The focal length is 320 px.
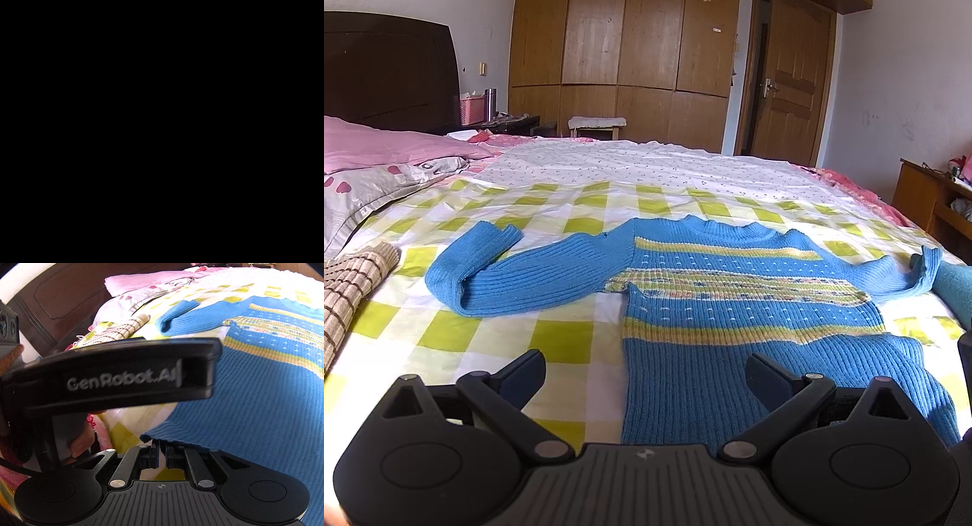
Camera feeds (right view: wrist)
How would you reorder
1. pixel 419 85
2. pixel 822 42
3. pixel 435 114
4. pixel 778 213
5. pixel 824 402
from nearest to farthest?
pixel 824 402
pixel 778 213
pixel 419 85
pixel 435 114
pixel 822 42

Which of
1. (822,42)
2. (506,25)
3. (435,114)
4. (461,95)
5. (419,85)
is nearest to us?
(419,85)

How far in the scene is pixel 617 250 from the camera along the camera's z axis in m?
0.391

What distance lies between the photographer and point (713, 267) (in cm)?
38.8

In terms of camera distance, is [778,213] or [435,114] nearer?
[778,213]

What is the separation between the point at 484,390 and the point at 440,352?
0.210 meters

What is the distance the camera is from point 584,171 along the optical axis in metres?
0.810

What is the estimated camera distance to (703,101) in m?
2.189

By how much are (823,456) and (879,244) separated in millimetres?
718

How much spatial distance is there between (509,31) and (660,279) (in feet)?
8.396

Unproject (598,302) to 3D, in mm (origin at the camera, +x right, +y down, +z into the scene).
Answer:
(-50, 40, 322)

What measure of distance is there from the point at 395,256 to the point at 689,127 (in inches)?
90.16

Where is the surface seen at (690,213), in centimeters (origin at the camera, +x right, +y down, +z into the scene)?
(7.5, -8.7, 55.6)

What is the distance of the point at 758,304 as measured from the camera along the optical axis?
0.323 metres

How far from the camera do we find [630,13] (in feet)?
5.949

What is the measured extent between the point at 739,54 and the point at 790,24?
2.107ft

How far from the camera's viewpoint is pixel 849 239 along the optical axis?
21.27 inches

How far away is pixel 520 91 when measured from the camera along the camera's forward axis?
208.3 cm

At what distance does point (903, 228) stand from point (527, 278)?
105.8 centimetres

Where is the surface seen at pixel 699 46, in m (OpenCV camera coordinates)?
(0.386, -1.596, 1.958)

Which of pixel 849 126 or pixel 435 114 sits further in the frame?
pixel 849 126

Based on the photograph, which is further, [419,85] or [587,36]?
[587,36]

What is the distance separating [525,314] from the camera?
298 mm
